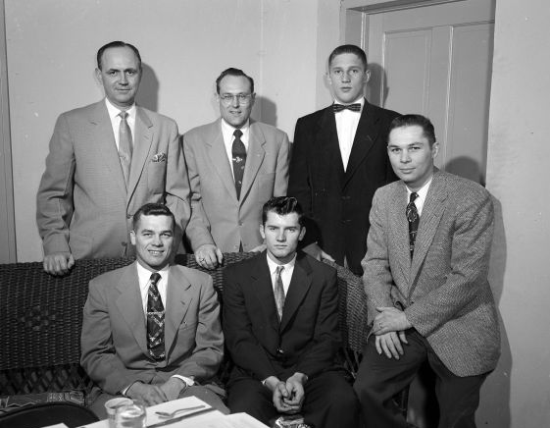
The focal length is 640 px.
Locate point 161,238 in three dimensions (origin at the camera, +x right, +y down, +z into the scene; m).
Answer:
(-0.51, 0.11, 2.86)

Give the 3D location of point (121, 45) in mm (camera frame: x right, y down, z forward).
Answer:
(-814, -889, 3374)

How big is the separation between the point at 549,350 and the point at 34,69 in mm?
3140

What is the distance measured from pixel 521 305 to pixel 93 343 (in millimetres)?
2051

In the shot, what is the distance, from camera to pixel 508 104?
313 cm

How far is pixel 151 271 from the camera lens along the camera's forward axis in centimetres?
291

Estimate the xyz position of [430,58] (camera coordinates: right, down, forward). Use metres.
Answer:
(0.97, -0.97, 3.96)

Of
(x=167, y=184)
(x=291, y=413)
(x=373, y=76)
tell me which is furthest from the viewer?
(x=373, y=76)

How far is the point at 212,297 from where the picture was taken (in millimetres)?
2948

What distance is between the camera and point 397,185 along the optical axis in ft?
9.97

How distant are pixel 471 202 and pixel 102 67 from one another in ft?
6.59

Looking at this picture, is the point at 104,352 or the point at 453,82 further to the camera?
the point at 453,82

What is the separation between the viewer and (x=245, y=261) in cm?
309

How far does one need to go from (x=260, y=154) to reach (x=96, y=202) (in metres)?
0.96

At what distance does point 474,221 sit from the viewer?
2.78 m

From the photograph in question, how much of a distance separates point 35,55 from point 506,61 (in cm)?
257

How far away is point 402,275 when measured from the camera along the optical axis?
9.54 ft

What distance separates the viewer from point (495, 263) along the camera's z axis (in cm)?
324

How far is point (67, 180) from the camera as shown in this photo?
3.29 m

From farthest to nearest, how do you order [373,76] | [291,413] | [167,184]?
[373,76] → [167,184] → [291,413]

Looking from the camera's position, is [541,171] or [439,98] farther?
[439,98]

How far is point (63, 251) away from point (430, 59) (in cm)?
246

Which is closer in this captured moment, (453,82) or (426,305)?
(426,305)
